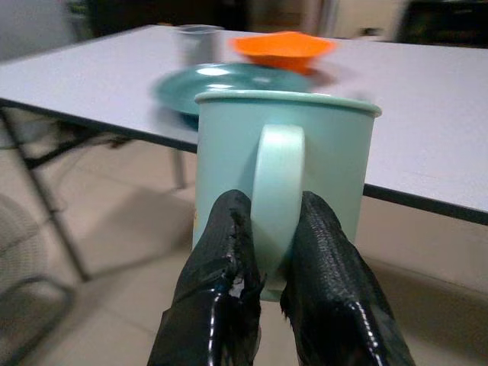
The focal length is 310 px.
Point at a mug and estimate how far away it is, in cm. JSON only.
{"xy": [271, 145], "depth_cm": 7.9}
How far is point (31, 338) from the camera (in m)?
0.856
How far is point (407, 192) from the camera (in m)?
0.303
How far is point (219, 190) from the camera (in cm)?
11.1
